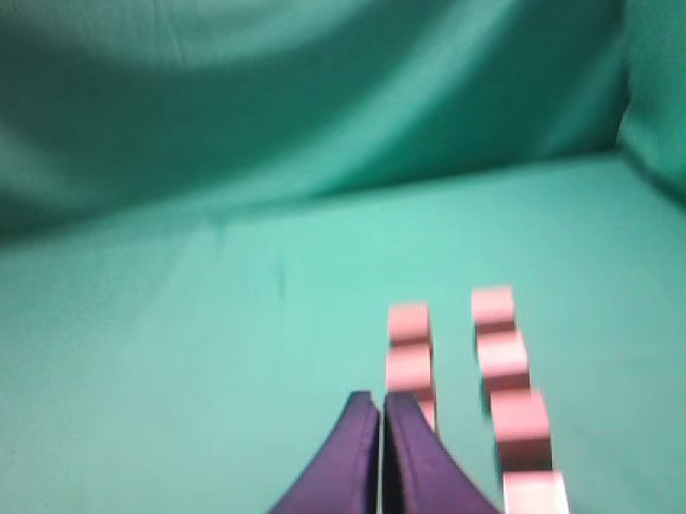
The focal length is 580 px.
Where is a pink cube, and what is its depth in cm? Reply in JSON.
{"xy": [501, 351], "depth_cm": 37.8}
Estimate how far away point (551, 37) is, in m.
0.622
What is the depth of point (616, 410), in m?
0.355
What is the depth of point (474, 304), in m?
0.428
